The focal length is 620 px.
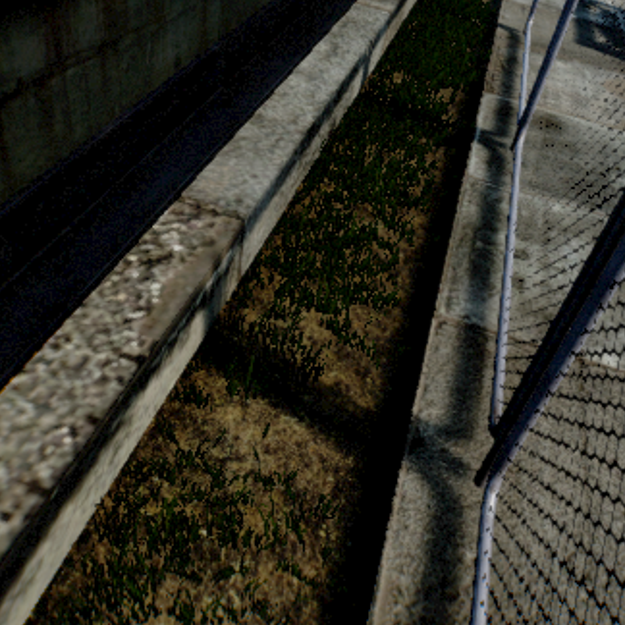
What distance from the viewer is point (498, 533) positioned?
9.90ft

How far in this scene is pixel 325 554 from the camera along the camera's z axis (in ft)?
9.83

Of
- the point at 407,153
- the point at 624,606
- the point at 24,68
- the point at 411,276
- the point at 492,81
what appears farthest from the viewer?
the point at 492,81

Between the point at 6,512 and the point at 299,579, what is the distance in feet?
4.22

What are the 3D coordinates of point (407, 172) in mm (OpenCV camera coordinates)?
(866, -1259, 5354)

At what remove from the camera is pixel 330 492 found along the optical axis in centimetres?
327

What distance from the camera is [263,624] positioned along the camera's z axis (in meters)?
2.81

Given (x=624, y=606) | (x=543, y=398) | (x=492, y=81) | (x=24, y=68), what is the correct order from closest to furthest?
1. (x=543, y=398)
2. (x=24, y=68)
3. (x=624, y=606)
4. (x=492, y=81)

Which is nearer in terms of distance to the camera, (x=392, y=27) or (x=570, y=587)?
(x=570, y=587)

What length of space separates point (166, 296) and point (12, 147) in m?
0.95

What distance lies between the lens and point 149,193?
11.9ft

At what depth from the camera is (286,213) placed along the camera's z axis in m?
4.67

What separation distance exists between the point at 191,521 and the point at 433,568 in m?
1.10

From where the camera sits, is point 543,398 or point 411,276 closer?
point 543,398

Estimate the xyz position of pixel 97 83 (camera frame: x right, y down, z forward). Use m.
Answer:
(-1.10, -1.20, 3.21)

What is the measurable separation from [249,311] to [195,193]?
0.84 m

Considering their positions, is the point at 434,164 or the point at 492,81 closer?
the point at 434,164

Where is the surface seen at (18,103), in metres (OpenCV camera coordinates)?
(-1.26, -0.91, 2.71)

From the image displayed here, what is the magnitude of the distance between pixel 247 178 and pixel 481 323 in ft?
5.89

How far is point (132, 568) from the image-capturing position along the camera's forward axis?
2850 millimetres

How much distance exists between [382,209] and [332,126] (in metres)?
1.11

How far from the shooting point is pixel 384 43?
275 inches

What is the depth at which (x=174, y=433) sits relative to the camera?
340 cm
